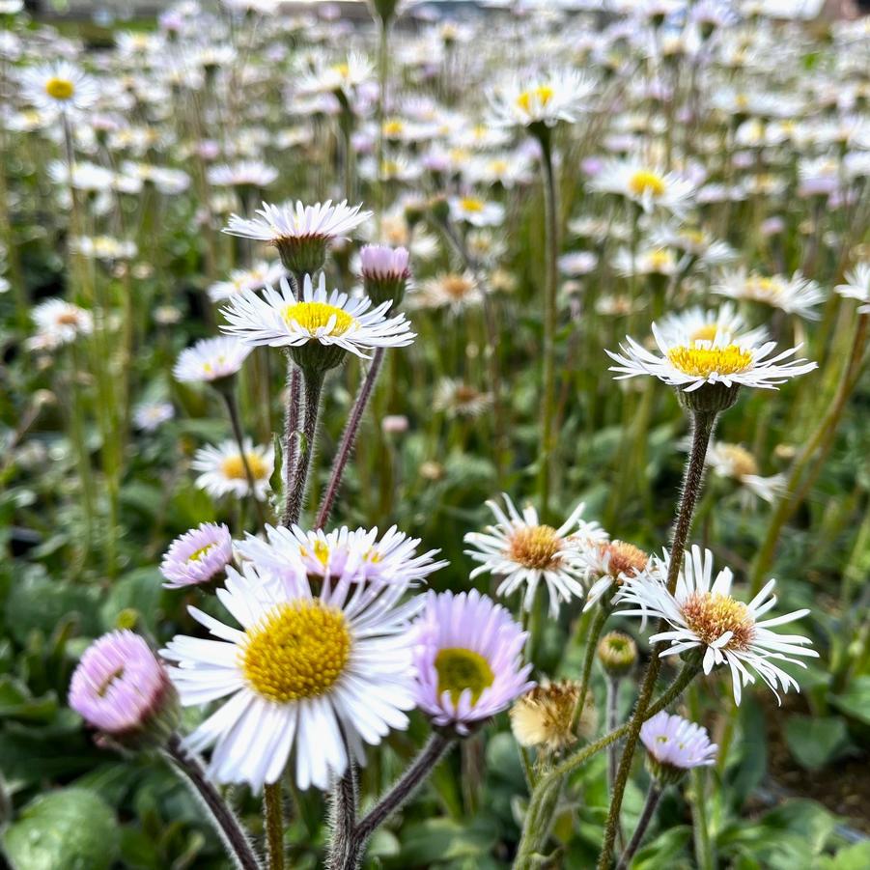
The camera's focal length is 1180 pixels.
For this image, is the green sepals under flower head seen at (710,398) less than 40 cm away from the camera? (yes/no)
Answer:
yes
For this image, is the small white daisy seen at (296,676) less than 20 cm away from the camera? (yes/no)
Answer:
yes
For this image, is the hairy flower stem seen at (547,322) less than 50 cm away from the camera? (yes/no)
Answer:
yes
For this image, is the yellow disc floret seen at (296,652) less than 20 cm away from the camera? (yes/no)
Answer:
yes
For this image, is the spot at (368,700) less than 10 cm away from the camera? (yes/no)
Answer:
no
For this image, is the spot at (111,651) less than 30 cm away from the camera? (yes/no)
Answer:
yes
